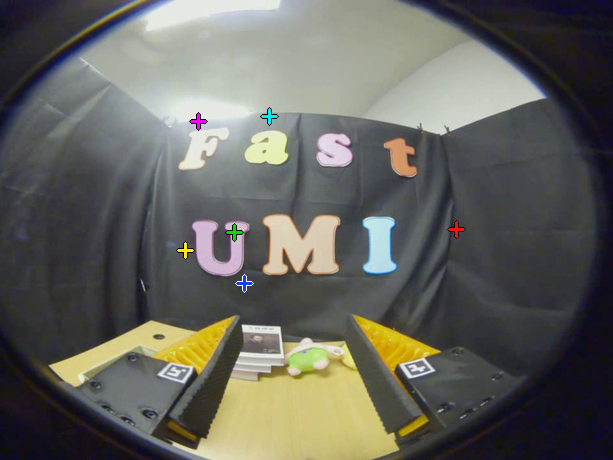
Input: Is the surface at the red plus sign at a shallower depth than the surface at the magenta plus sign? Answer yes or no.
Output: yes
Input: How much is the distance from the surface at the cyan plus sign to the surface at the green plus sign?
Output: 32.6 inches
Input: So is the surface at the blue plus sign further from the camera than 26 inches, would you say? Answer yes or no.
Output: yes
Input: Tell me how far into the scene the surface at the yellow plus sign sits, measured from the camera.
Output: 38.6 inches
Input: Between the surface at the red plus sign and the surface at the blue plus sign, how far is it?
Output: 45.7 inches
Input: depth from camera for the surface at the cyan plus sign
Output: 42.9 inches
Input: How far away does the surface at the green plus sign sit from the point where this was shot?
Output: 39.7 inches
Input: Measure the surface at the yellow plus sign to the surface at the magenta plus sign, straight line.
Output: 38.1 inches
